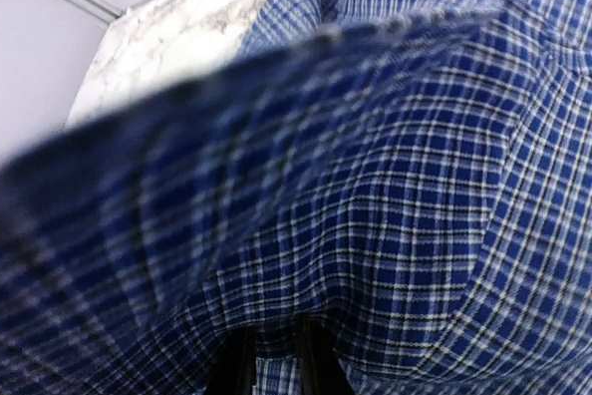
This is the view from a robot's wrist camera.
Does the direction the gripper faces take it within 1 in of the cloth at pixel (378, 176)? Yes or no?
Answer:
no
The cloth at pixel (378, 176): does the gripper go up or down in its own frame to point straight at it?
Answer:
up
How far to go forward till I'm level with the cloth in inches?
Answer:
1.1 in
